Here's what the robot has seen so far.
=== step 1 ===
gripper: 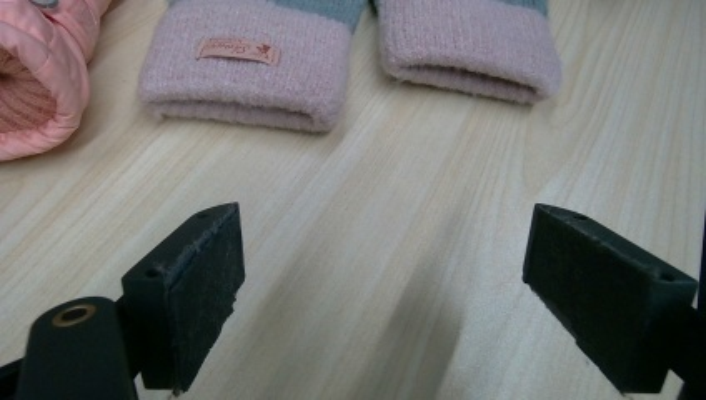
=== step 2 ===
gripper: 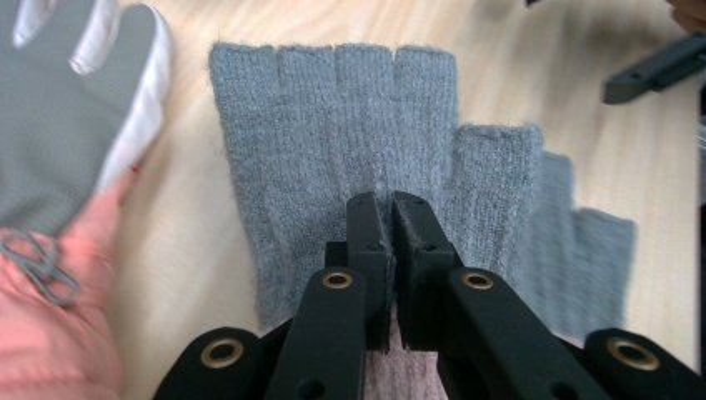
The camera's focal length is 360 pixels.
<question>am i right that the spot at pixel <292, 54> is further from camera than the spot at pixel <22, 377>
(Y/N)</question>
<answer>Y</answer>
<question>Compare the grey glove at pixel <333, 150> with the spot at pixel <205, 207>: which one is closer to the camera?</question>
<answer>grey glove at pixel <333, 150></answer>
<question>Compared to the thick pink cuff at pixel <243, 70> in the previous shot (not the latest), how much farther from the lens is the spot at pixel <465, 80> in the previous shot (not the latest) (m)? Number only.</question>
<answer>0.022</answer>
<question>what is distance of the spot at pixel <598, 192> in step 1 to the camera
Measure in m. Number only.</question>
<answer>0.148</answer>
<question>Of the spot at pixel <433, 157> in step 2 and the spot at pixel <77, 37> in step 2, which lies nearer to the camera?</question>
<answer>spot at pixel <433, 157> in step 2</answer>
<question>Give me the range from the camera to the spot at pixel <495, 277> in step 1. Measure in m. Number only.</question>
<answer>0.128</answer>
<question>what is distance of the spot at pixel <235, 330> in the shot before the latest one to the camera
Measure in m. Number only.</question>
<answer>0.113</answer>
